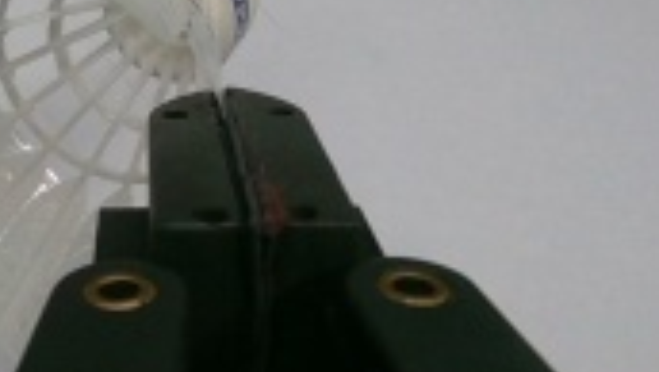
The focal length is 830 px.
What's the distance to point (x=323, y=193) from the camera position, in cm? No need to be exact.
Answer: Depth: 10 centimetres.
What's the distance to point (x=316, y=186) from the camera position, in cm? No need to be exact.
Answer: Depth: 10 centimetres.
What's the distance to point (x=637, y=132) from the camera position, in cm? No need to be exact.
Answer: Depth: 34 centimetres.
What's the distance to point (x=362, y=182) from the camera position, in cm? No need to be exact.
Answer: Depth: 29 centimetres.
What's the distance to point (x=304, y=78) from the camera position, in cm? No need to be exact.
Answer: Depth: 30 centimetres.
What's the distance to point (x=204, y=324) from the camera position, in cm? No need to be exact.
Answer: Depth: 9 centimetres.
